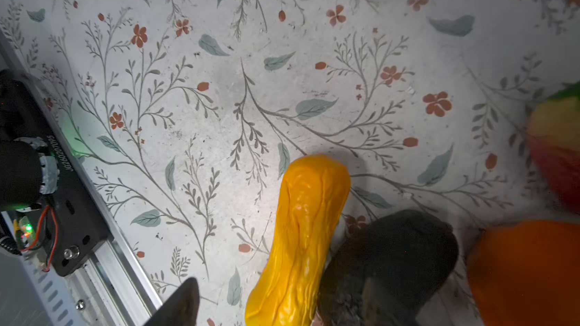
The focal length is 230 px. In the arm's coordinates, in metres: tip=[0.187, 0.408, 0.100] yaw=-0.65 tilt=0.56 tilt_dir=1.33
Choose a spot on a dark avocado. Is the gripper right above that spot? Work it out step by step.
Dark avocado: at (403, 243)
Going straight down, the gripper lands at: (298, 252)
Gap right in the image ~ 0.058 m
Gap up in the image ~ 0.009 m
Image right, in the arm's axes = (cos(yaw), sin(yaw)) = (cos(-0.65), sin(-0.65)) = (0.796, -0.605)
Image up, in the arm's axes = (-sin(yaw), cos(yaw)) = (0.605, 0.796)
Move = gap right * image right + gap up * image up = 0.058 * (0.796, -0.605) + 0.009 * (0.605, 0.796) = (0.052, -0.028) m
Target = tip + move = (0.187, 0.408) + (0.052, -0.028) = (0.239, 0.380) m
Distance to move = sqrt(0.052**2 + (-0.028)**2) = 0.059 m
Lined up (within 0.02 m)? 0.059 >= 0.02, so no
